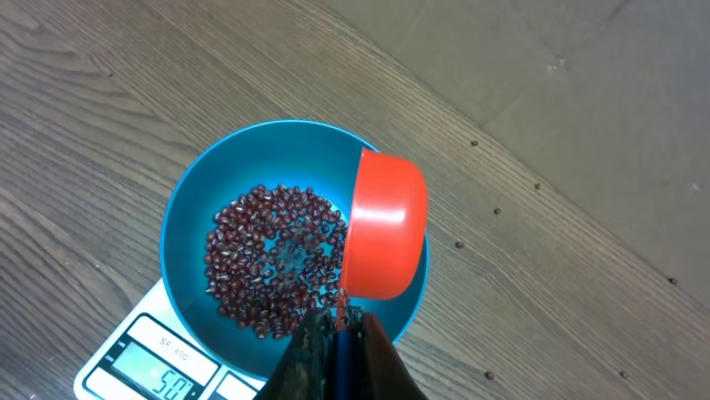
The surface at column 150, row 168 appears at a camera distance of 30.9 cm.
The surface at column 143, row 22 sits 35.9 cm from the camera.
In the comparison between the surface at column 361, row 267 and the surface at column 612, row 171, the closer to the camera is the surface at column 361, row 267.
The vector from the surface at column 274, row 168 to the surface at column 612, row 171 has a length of 37.5 cm.
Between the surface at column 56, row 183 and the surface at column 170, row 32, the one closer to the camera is the surface at column 56, row 183.
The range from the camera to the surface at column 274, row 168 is 28.0 cm.
